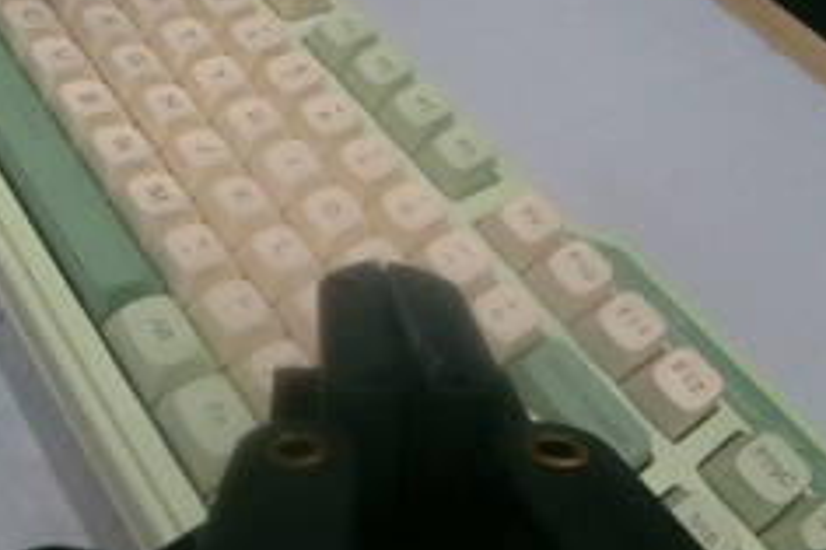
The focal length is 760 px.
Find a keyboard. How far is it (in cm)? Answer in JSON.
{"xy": [190, 141], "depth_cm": 20.2}
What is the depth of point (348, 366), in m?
0.089
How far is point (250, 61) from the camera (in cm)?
22.5
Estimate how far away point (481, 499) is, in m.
0.078
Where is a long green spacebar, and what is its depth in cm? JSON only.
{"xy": [89, 239], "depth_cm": 17.9}
